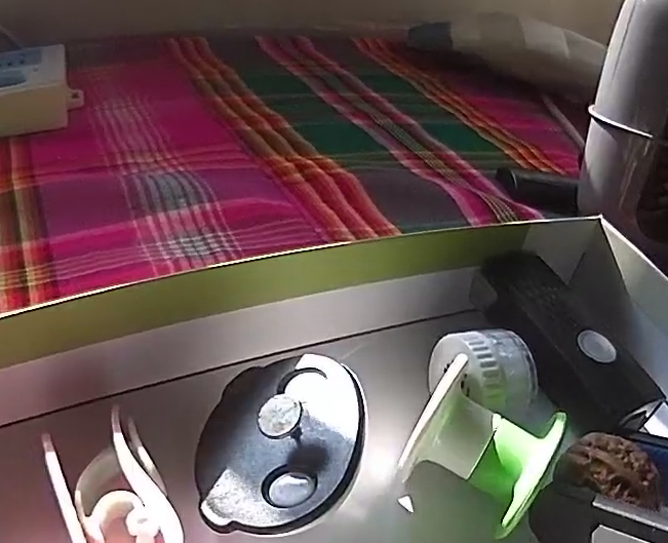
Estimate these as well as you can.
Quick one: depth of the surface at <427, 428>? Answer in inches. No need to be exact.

about 5 in

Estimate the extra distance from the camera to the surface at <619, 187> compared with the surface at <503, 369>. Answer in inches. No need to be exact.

about 4 in

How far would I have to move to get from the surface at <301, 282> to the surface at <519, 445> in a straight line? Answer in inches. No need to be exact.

about 3 in

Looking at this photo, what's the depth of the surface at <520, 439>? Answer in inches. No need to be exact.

about 5 in

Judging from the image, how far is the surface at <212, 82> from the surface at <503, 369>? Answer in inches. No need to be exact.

about 11 in

